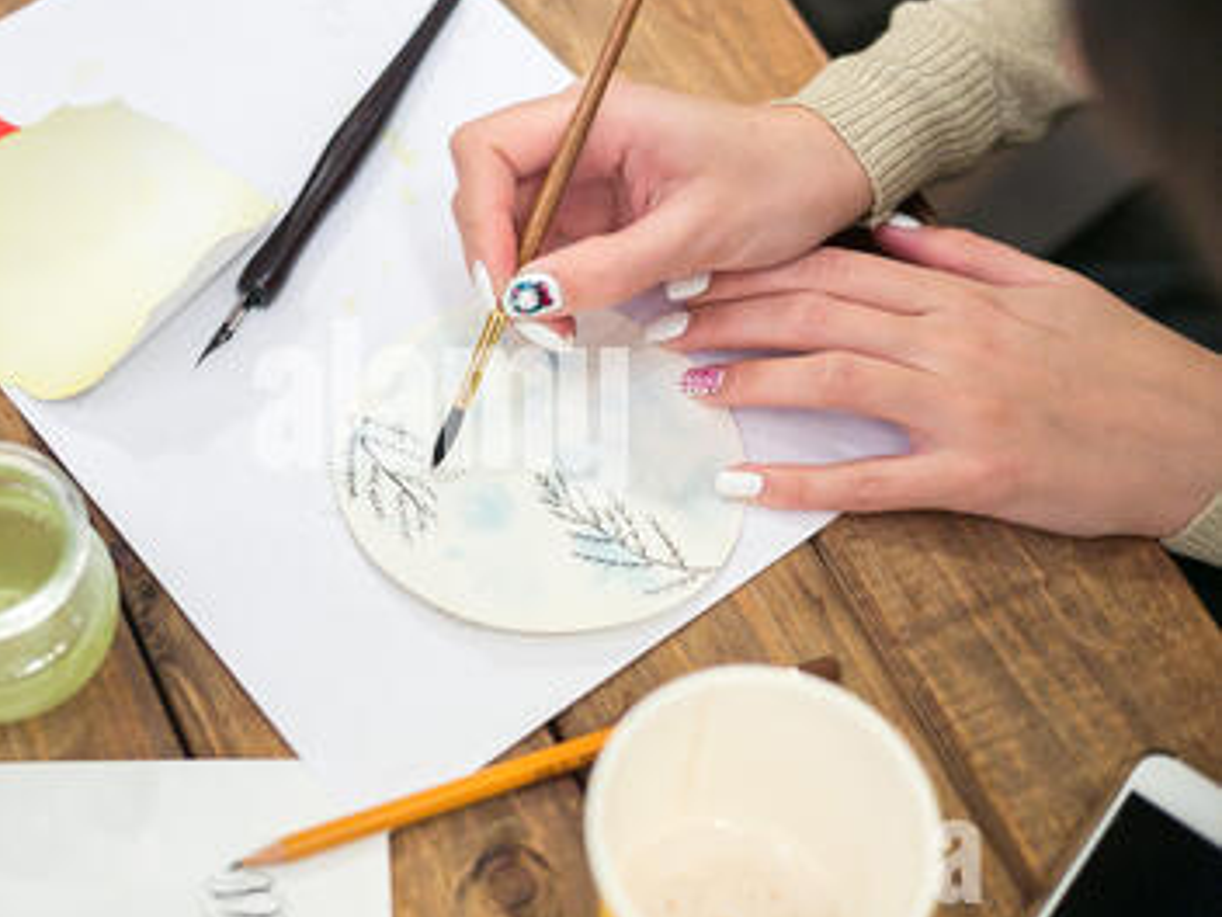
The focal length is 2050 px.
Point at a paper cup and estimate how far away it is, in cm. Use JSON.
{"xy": [762, 818], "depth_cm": 50.3}
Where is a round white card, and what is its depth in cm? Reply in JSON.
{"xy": [539, 481], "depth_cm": 57.6}
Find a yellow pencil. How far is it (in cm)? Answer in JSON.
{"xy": [453, 797], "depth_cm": 52.8}
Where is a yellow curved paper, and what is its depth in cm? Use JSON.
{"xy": [81, 244], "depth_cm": 60.2}
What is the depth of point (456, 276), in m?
0.611
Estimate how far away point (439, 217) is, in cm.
62.2
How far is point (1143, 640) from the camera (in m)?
0.567
